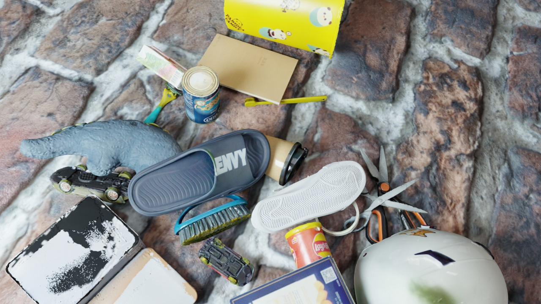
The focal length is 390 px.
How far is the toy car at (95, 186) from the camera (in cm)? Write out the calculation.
Edge pixels: (50, 176), (127, 188)
True size parallel to the image plane ≈ 14.7 cm
Size in pixels = sqrt((127 - 50)^2 + (188 - 176)^2) = 78 px
Distance = focal length * true size / size in pixels = 390 * 14.7 / 78 = 73.5 cm
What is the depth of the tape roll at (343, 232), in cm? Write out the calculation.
Edge pixels: (321, 229), (359, 213)
True size parallel to the image plane ≈ 8.0 cm
Size in pixels = sqrt((359 - 321)^2 + (229 - 213)^2) = 41 px
Distance = focal length * true size / size in pixels = 390 * 8.0 / 41 = 76.1 cm
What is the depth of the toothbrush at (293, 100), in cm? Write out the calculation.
Edge pixels: (244, 102), (326, 100)
True size parallel to the image plane ≈ 18.6 cm
Size in pixels = sqrt((326 - 244)^2 + (102 - 100)^2) = 82 px
Distance = focal length * true size / size in pixels = 390 * 18.6 / 82 = 88.5 cm
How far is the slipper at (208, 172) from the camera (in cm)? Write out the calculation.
Edge pixels: (128, 198), (270, 150)
True size parallel to the image plane ≈ 26.1 cm
Size in pixels = sqrt((270 - 128)^2 + (198 - 150)^2) = 150 px
Distance = focal length * true size / size in pixels = 390 * 26.1 / 150 = 67.9 cm
